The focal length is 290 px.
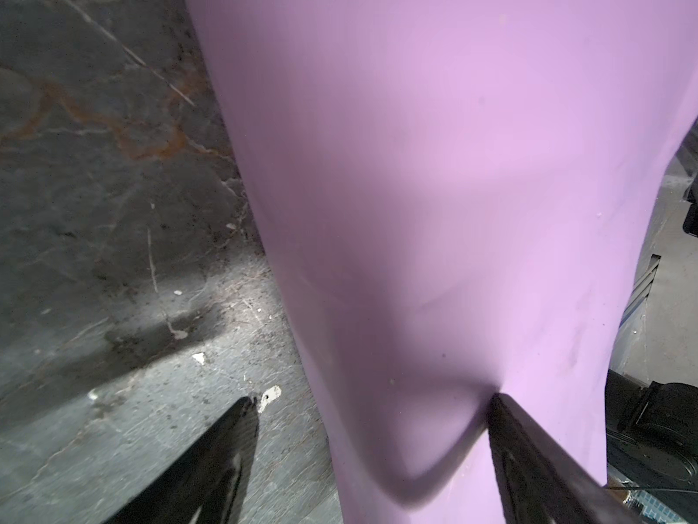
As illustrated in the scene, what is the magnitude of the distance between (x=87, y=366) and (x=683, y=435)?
1.554ft

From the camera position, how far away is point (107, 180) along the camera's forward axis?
0.087 metres

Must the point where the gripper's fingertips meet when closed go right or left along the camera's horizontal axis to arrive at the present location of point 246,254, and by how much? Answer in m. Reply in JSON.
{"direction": "left", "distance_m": 0.045}

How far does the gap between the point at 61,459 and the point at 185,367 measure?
0.041 metres

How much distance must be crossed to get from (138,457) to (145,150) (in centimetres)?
10.3

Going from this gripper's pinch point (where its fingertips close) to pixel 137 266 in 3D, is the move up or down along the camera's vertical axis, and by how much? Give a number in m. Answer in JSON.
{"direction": "up", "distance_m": 0.046}

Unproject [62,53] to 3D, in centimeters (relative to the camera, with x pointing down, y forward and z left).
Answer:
(-4.8, 7.5, 7.0)

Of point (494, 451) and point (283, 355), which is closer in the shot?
point (494, 451)

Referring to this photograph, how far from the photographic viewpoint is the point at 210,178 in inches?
3.89

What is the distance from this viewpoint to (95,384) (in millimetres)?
103

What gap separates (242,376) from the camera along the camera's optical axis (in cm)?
12.9

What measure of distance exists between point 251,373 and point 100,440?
0.049 m

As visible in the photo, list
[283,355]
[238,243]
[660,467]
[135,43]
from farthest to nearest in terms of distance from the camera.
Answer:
[660,467]
[283,355]
[238,243]
[135,43]

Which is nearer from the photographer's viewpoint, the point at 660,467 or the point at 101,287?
the point at 101,287

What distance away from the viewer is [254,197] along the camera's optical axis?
106 millimetres

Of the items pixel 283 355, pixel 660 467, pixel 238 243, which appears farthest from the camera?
pixel 660 467

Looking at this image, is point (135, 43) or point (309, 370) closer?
point (135, 43)

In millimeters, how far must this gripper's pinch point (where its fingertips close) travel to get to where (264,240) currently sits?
69

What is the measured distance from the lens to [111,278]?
0.312ft

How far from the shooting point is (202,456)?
72mm

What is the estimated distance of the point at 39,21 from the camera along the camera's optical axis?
0.072 m

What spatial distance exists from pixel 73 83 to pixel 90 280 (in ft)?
0.164

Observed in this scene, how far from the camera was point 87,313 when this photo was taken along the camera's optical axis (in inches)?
3.75

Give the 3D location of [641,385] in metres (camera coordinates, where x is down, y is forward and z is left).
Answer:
(0.143, 0.340, -0.365)

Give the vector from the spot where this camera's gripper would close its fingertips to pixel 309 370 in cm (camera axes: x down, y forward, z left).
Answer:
(-0.2, 4.0, 2.4)

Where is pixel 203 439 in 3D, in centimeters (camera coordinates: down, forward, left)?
(4.0, 7.6, 3.5)

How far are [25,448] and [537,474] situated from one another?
0.144 meters
